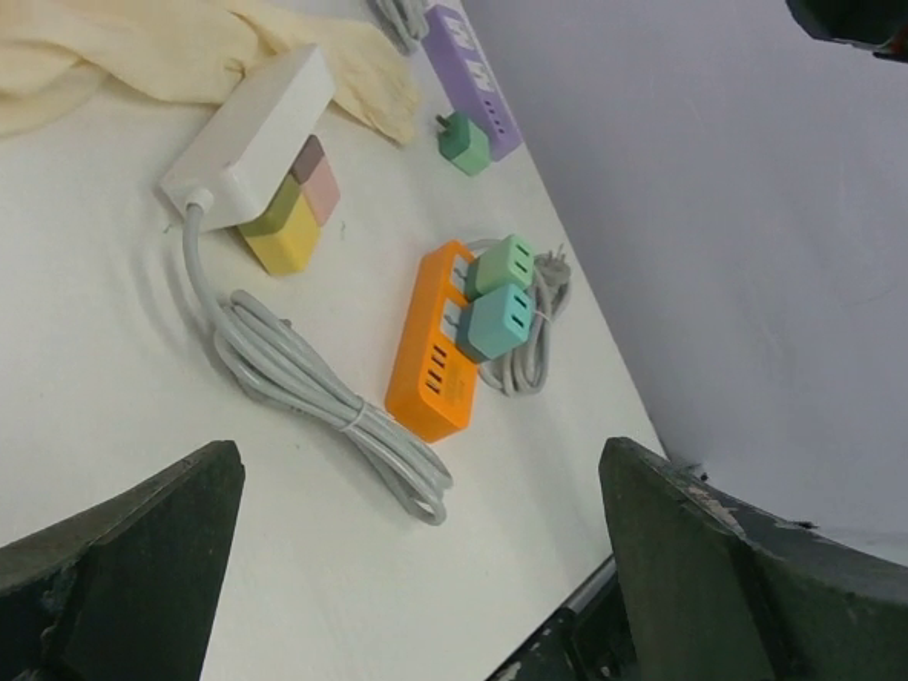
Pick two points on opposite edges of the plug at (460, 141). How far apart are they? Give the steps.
Actual span ≈ 6.2 cm
Opposite edges: (437, 118), (485, 166)
Apparent span = √((485 - 437)² + (166 - 118)²) = 68 px
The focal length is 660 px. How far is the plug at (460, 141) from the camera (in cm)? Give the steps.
Distance = focal length × actual span / apparent span = 660 × 6.2 / 68 = 60.2 cm
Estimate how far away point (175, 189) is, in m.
0.340
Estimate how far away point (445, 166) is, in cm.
60.3
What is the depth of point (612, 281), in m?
0.816
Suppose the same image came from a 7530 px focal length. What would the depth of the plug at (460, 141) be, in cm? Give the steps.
Distance = focal length × actual span / apparent span = 7530 × 6.2 / 68 = 686.6 cm
